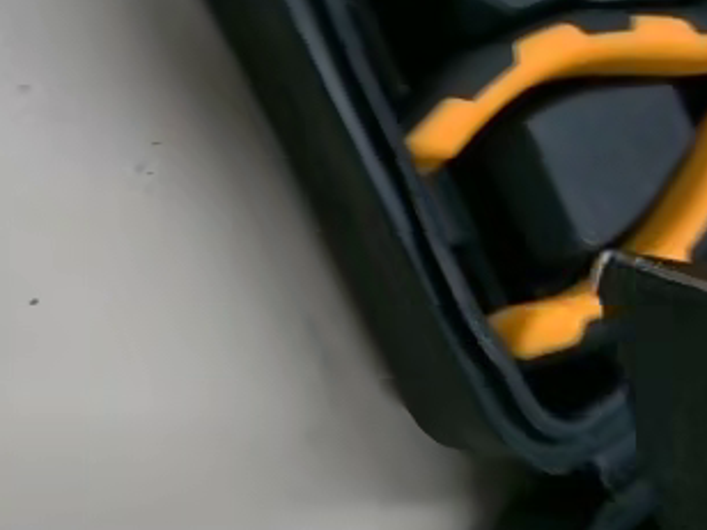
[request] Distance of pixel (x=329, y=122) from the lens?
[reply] 12.3 cm.
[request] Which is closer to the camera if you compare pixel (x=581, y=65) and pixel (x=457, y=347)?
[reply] Pixel (x=457, y=347).
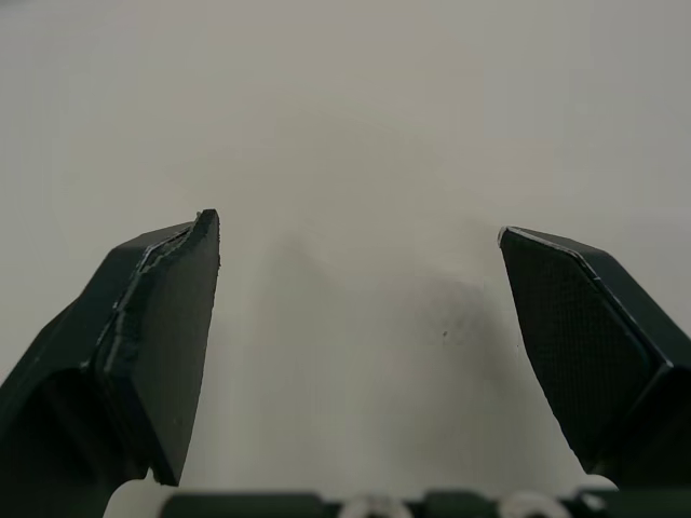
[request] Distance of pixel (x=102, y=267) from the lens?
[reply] 6.5 cm.
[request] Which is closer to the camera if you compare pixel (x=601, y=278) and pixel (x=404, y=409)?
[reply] Pixel (x=601, y=278).
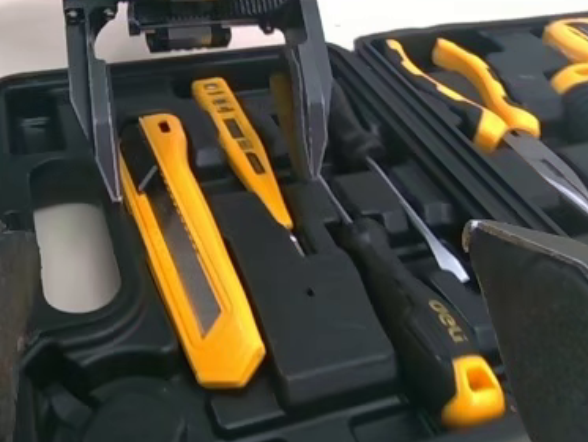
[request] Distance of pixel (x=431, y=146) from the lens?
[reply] 27.6 cm.
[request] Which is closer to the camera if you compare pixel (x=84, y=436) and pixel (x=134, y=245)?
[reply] Pixel (x=84, y=436).
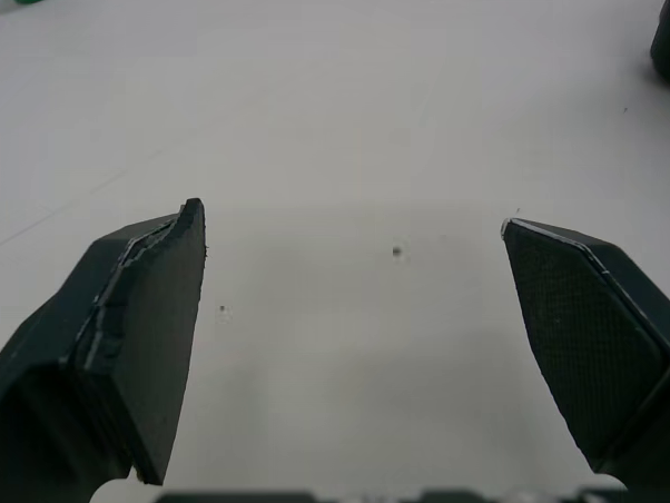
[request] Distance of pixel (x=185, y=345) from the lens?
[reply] 8.1 cm.
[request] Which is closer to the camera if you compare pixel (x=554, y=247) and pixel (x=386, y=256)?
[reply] Pixel (x=554, y=247).
